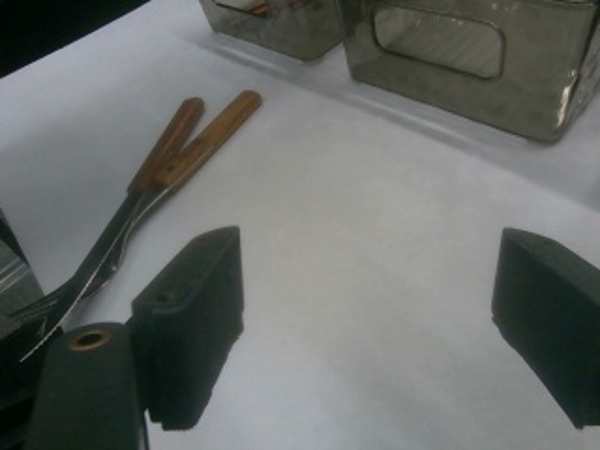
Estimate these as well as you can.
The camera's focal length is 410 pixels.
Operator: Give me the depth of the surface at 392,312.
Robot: Roughly 17.7 cm.
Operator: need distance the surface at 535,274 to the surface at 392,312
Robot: Roughly 10.1 cm.
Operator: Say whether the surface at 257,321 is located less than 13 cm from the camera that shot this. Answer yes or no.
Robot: No.
